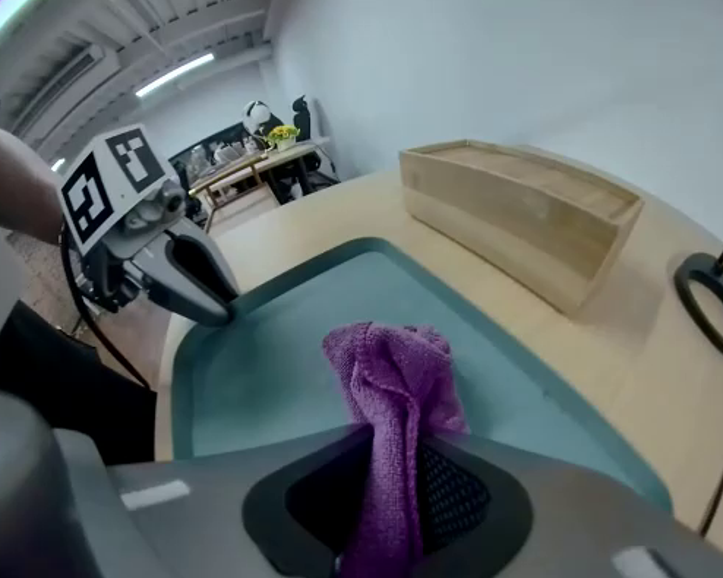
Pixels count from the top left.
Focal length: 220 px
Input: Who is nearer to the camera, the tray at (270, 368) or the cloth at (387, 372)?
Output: the cloth
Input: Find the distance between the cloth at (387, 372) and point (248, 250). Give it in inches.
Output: about 12.4 inches
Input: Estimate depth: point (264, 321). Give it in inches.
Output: about 8.0 inches
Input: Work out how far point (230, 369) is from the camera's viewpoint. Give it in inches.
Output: about 6.8 inches
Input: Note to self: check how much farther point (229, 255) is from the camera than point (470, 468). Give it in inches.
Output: about 11.4 inches
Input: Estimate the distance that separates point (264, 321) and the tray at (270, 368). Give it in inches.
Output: about 2.1 inches
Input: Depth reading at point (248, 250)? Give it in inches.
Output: about 13.0 inches
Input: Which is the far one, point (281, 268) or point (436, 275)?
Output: point (281, 268)
